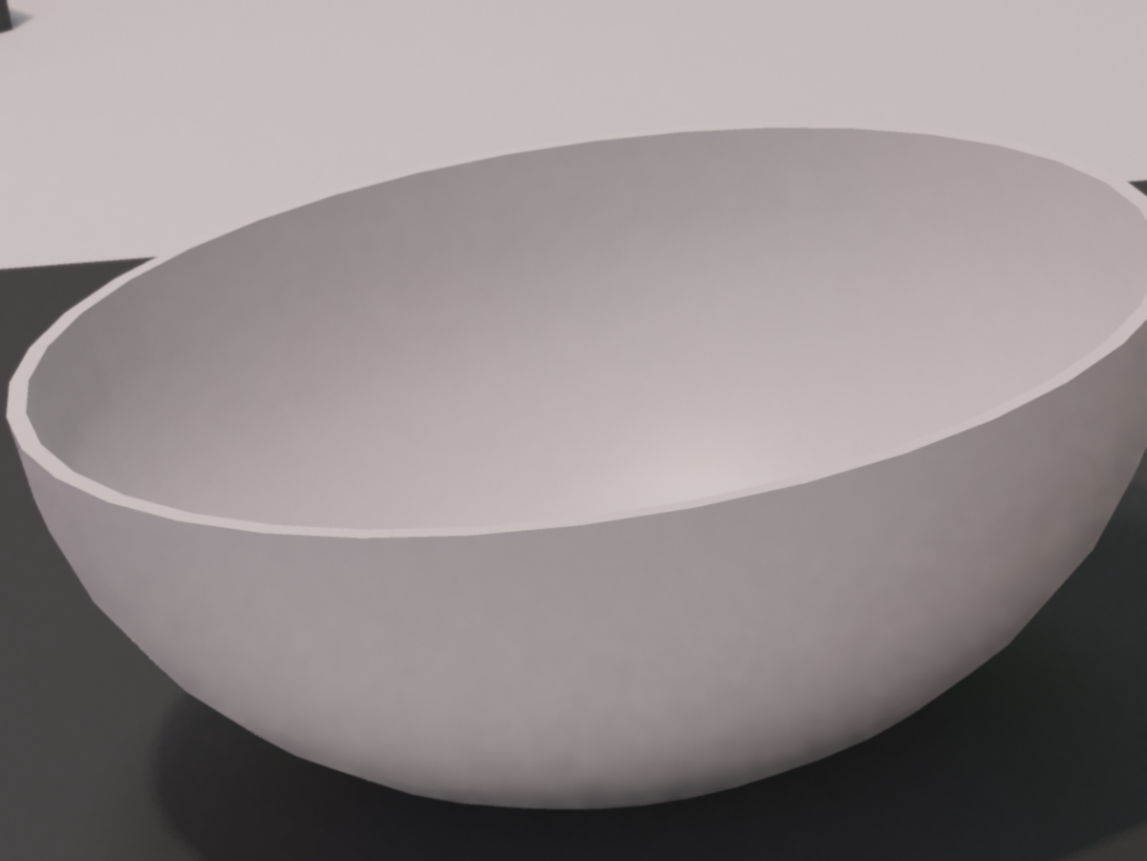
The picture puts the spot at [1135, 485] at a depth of 88 cm.
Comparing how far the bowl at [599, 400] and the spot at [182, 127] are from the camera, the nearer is the bowl at [599, 400].
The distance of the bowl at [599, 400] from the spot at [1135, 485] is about 9 cm.
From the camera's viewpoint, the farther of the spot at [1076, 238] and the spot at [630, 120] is the spot at [630, 120].
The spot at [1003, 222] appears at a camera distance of 85 cm.
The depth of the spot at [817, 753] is 77 cm.
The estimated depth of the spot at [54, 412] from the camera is 82 cm.
